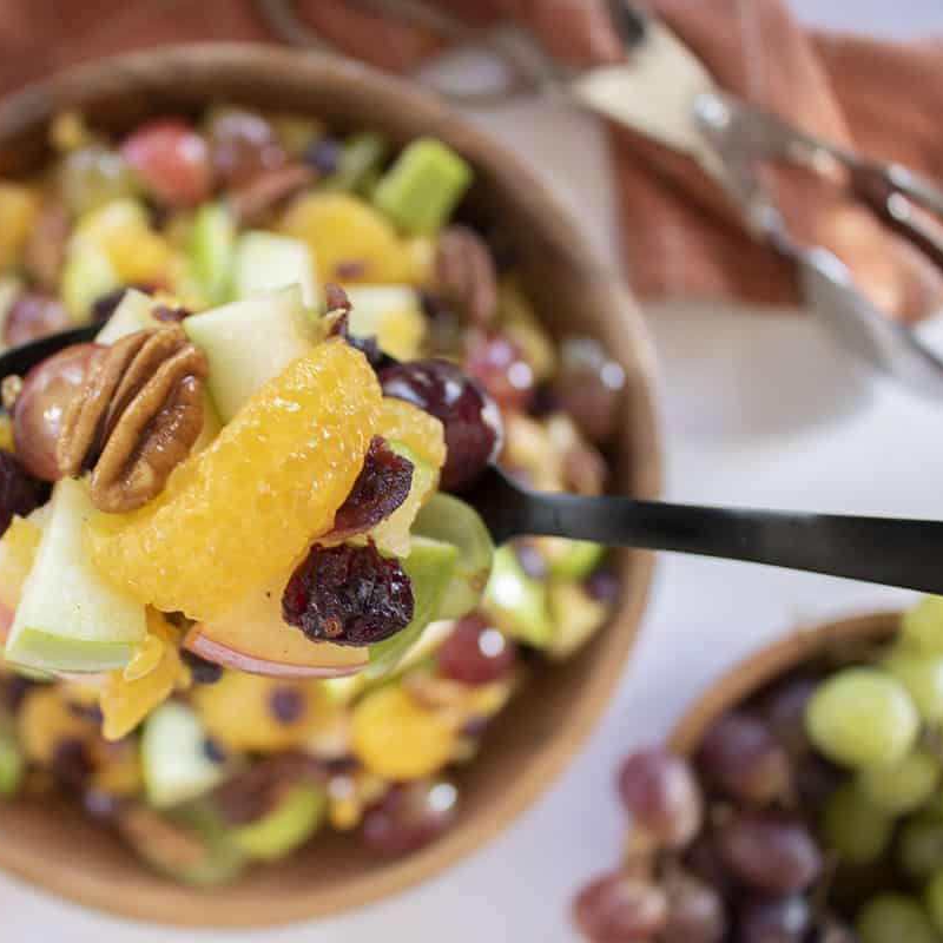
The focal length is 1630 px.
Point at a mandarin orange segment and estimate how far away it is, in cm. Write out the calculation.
Pixel: (250, 490)
Edges: (133, 595), (371, 375)
Span in the image = sqrt((371 - 133)^2 + (595 - 375)^2) = 324 px
True span ≈ 4.0 cm
Distance = focal length * true span / span in the image = 1630 * 4.0 / 324 = 20.1 cm
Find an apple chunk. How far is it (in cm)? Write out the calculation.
Pixel: (270, 643)
Edges: (192, 626), (366, 664)
Span in the image = sqrt((366 - 192)^2 + (664 - 626)^2) = 178 px
True span ≈ 2.4 cm
Distance = focal length * true span / span in the image = 1630 * 2.4 / 178 = 22.0 cm
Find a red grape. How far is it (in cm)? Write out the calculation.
Pixel: (47, 408)
Edges: (27, 468), (74, 344)
Span in the image = sqrt((74 - 27)^2 + (468 - 344)^2) = 133 px
True span ≈ 1.9 cm
Distance = focal length * true span / span in the image = 1630 * 1.9 / 133 = 23.3 cm
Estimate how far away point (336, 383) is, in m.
0.20
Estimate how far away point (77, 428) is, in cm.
22.0
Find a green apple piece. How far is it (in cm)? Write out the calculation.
Pixel: (72, 600)
Edges: (63, 480), (77, 671)
Span in the image = sqrt((77 - 63)^2 + (671 - 480)^2) = 192 px
True span ≈ 2.5 cm
Distance = focal length * true span / span in the image = 1630 * 2.5 / 192 = 21.2 cm
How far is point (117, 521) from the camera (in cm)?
21.5
